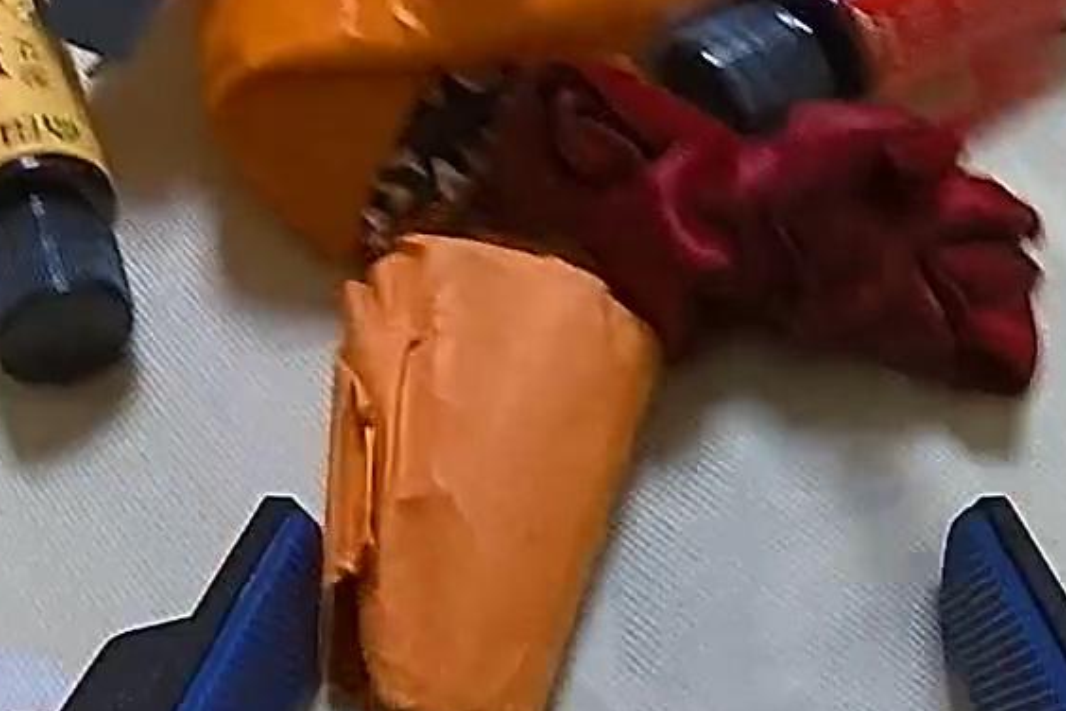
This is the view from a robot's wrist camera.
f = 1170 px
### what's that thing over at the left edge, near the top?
it's a tube or bottle with a yellowish label and a dark cap.

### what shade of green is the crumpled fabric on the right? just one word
maroon

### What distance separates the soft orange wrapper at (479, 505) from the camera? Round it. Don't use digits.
Eleven centimetres.

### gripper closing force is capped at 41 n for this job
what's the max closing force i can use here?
the closing force is capped at 41 n.

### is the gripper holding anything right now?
no, its jaws are open and it doesn't seem to be gripping anything.

